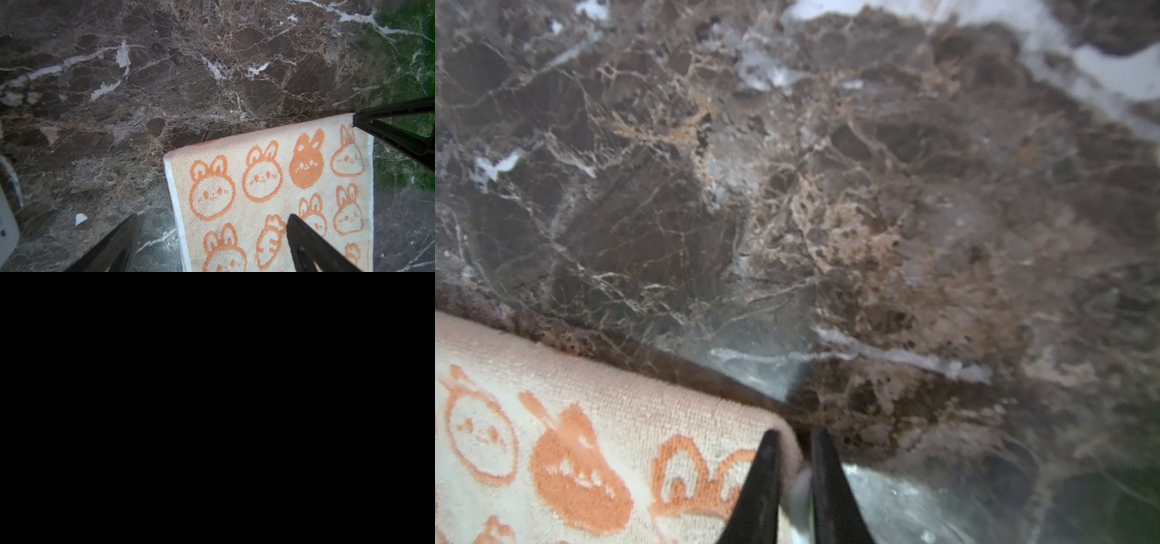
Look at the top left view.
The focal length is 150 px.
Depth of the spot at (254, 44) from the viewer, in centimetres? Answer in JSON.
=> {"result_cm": 16.3}
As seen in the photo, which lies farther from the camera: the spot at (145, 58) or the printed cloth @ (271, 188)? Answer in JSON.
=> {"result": "printed cloth @ (271, 188)"}
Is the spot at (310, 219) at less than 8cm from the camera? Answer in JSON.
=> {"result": false}
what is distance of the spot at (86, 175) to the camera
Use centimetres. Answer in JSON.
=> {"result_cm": 13.7}
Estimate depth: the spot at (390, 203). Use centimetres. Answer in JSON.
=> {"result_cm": 22.9}
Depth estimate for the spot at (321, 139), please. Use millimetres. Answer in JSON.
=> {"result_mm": 186}
